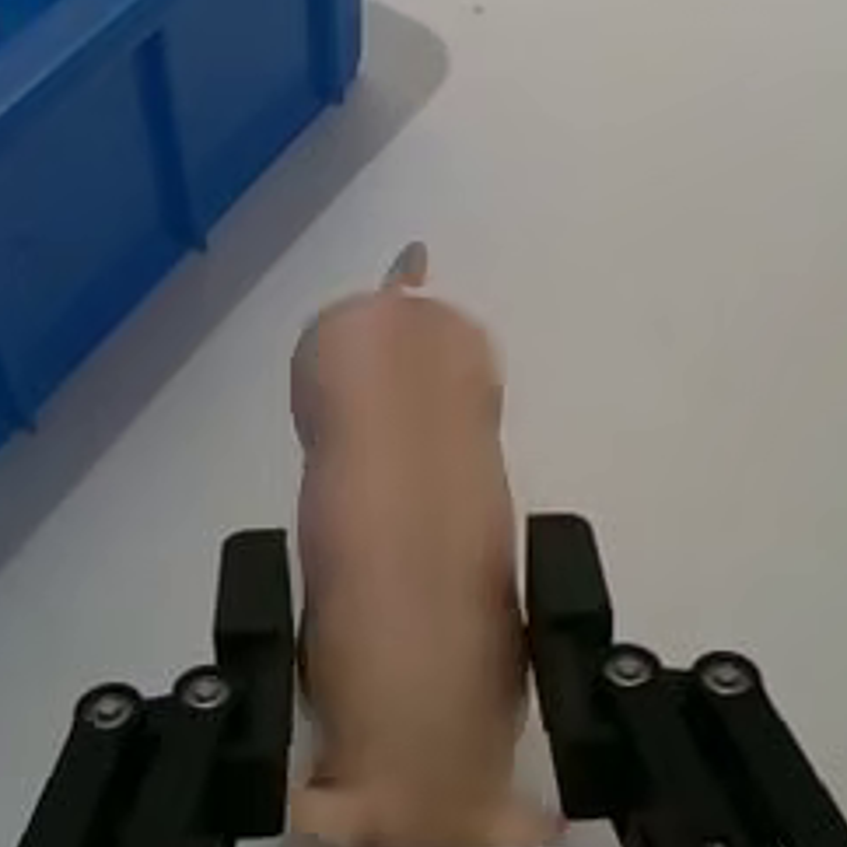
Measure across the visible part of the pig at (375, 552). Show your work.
Physical size ≈ 2.7 cm
Opposite edges: (297, 557), (517, 544)
Apparent size = √((517 − 297)² + (557 − 544)²) = 220 px
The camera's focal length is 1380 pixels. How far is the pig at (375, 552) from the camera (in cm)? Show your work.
Depth = focal length × physical size ÷ apparent size = 1380 × 2.7 ÷ 220 = 16.9 cm
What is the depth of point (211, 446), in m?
0.232
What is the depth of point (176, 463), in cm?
23.0
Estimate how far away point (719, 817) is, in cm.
13.0
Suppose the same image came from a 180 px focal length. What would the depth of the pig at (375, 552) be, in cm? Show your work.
Depth = focal length × physical size ÷ apparent size = 180 × 2.7 ÷ 220 = 2.2 cm
